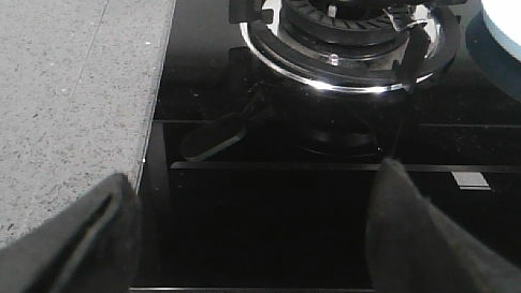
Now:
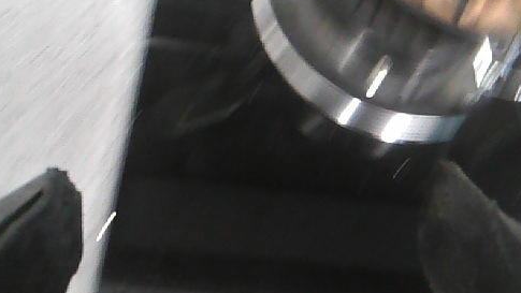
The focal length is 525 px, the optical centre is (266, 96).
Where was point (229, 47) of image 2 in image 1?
[226, 61]
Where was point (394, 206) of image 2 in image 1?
[362, 141]
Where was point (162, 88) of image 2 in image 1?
[179, 86]
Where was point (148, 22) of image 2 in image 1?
[167, 53]
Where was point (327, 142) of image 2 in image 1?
[304, 107]
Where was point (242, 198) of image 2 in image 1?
[241, 142]
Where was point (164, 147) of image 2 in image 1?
[182, 118]
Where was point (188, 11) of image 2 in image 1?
[195, 45]
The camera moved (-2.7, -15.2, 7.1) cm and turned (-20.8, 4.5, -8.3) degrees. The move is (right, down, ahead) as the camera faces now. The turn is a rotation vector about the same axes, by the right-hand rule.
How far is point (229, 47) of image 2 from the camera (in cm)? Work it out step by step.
Same point in image 1: (226, 61)
Lens distortion: small
Without the rotation = (226, 61) rotated by (20.8, -4.5, 8.3) degrees = (199, -155)
Shift in y = -155 − 47 = -202 px
Pixels from centre = -155 − 96 = -251 px
Depth = (focal length × move down − pixels from centre × move ahead) / shift = (525 × (-15.2) − (-251) × 7.1) / (-202) = (-7980 − (-1782.1)) / (-202) = -6197.9 / (-202) = 30.7 cm
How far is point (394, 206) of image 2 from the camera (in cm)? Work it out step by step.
Same point in image 1: (362, 141)
Lens distortion: small
Without the rotation = (362, 141) rotated by (20.8, -4.5, 8.3) degrees = (328, -41)
Shift in y = -41 − 206 = -247 px
Pixels from centre = -41 − 96 = -137 px
Depth = (focal length × move down − pixels from centre × move ahead) / shift = (525 × (-15.2) − (-137) × 7.1) / (-247) = (-7980 − (-972.7)) / (-247) = -7007.3 / (-247) = 28.4 cm
